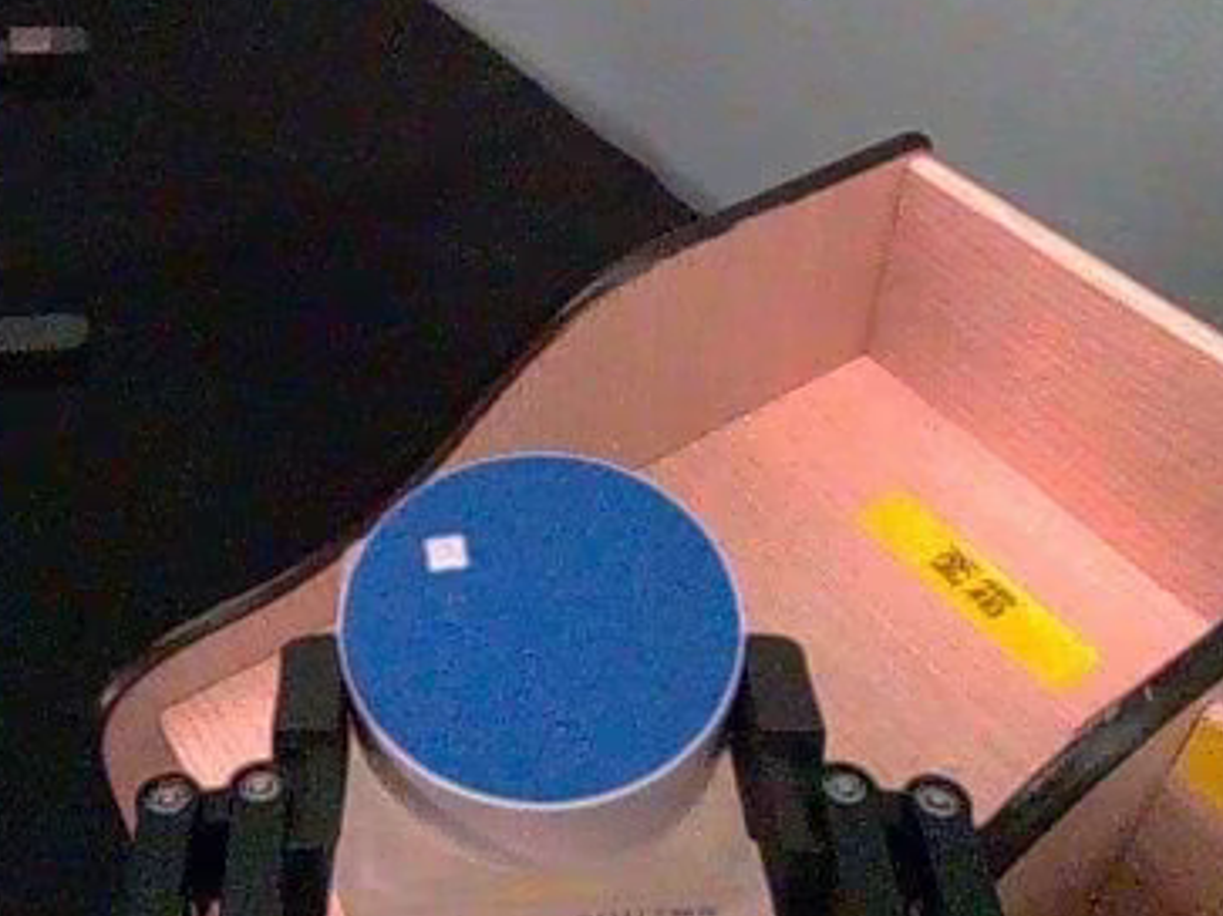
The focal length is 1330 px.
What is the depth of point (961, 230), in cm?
26.3
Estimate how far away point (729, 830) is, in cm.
15.2
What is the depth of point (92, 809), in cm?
31.0
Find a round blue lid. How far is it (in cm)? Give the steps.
Location: (537, 607)
Edges: (338, 631), (739, 631)
Apparent size = 739 − 338 = 401 px
Actual size ≈ 4.5 cm
Distance from the camera = focal length × actual size ÷ apparent size = 1330 × 4.5 ÷ 401 = 14.9 cm
